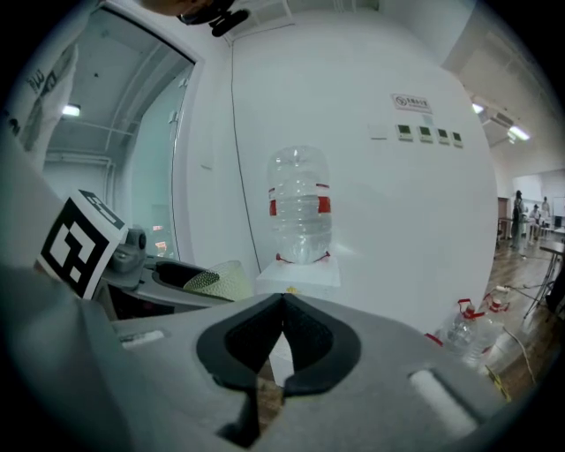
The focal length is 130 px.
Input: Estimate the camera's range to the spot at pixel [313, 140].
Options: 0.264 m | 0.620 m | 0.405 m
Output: 0.620 m
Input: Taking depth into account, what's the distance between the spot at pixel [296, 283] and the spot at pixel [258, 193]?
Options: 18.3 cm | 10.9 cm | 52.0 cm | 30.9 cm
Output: 52.0 cm
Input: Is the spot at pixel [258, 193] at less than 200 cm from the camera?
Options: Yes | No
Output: Yes
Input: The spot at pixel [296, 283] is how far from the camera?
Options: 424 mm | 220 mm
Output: 424 mm
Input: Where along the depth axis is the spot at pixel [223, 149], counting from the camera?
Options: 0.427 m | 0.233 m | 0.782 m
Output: 0.782 m
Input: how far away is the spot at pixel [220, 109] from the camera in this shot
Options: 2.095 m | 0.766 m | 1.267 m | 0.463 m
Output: 0.766 m
